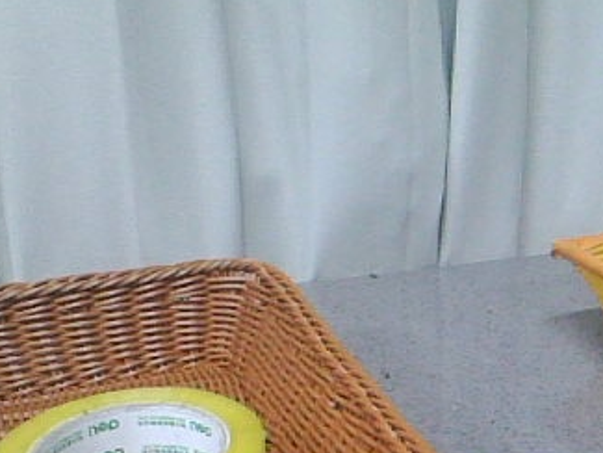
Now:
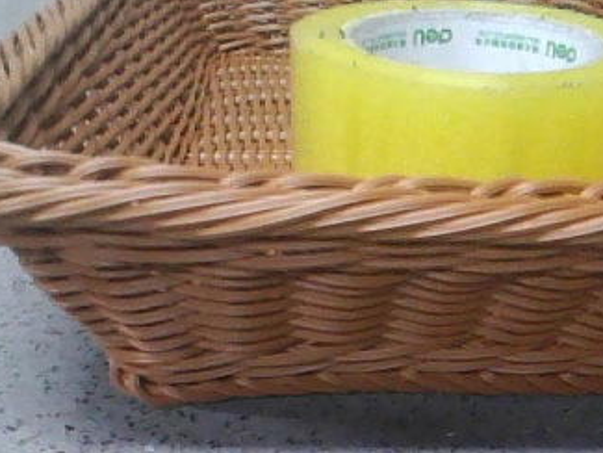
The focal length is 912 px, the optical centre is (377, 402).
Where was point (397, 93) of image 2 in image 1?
out of view
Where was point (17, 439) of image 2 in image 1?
out of view
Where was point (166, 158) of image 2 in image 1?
out of view
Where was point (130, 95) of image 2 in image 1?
out of view
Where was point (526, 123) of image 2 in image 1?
out of view
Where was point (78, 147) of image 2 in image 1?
out of view
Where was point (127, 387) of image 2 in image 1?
out of view
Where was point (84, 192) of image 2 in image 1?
out of view
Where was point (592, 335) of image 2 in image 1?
out of view
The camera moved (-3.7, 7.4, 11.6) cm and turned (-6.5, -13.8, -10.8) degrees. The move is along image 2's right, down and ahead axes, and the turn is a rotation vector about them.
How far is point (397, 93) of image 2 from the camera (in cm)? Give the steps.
In image 1: out of view, so can't triangulate
Depth by eye: about 24.0 cm
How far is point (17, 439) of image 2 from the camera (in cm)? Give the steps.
In image 1: out of view, so can't triangulate
Depth by eye: about 21.5 cm
